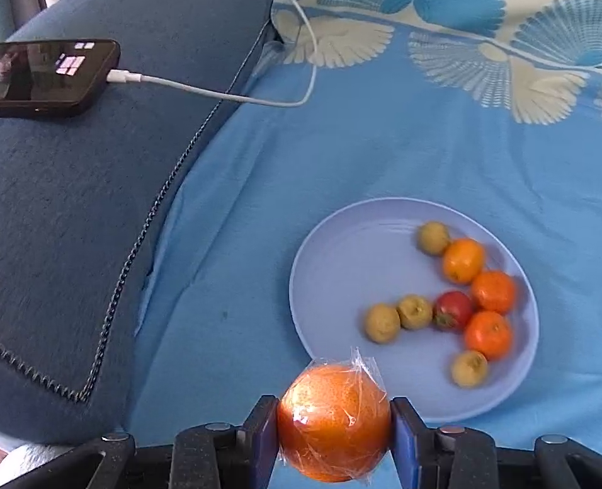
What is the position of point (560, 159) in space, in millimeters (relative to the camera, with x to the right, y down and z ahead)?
(299, -106, 482)

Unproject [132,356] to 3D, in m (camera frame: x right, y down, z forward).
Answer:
(-0.124, 0.079, 0.318)

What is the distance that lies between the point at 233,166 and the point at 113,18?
181mm

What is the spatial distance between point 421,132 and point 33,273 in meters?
0.399

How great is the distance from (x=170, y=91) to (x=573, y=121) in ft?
1.622

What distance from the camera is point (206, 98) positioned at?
423 mm

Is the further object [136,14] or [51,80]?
[136,14]

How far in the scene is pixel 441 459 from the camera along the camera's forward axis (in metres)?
0.091

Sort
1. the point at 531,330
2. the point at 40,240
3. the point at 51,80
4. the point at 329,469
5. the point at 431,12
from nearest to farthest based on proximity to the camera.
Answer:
the point at 329,469 < the point at 40,240 < the point at 51,80 < the point at 531,330 < the point at 431,12

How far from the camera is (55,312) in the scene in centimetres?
24.2

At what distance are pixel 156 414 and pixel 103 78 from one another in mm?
225

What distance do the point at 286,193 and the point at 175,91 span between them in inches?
5.38

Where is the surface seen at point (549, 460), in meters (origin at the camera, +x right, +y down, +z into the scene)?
(0.049, 0.042, 0.077)

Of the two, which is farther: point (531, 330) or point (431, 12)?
point (431, 12)

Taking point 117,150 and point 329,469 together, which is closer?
point 329,469

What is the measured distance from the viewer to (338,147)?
46.5 centimetres

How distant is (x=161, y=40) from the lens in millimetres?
352

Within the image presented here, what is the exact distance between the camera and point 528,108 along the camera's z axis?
21.00 inches

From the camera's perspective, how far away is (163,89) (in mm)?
342

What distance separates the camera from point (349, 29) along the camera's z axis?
609 mm

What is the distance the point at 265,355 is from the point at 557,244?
297 millimetres

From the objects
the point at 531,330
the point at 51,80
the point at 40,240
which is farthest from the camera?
the point at 531,330

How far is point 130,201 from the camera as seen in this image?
32.2 centimetres
